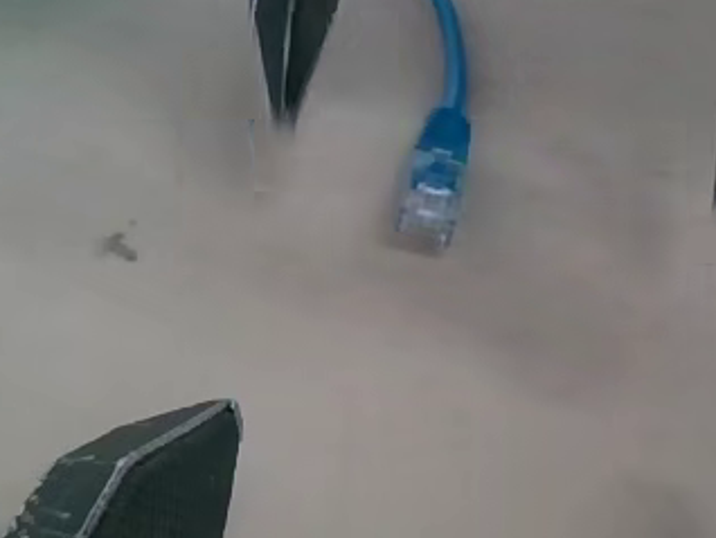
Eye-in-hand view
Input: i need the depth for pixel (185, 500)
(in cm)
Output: 8.3 cm.
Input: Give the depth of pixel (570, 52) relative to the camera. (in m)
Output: That's 0.215 m.
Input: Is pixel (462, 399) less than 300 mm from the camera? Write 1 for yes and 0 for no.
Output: 1
